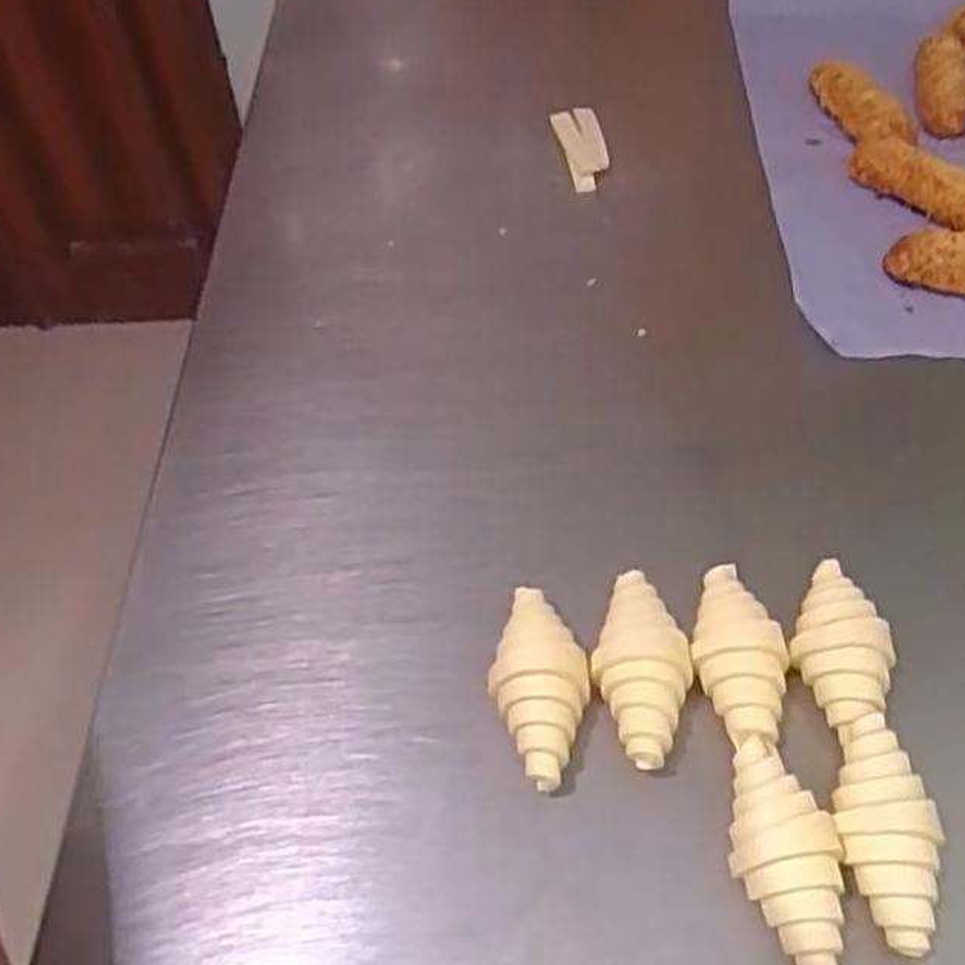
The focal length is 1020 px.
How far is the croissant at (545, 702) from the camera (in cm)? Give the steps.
Opposite edges: (519, 587), (551, 793)
Actual size ≈ 10.3 cm
Apparent size = √((551 - 519)² + (793 - 587)²) = 208 px
Distance from the camera = focal length × actual size / apparent size = 1020 × 10.3 / 208 = 50.5 cm
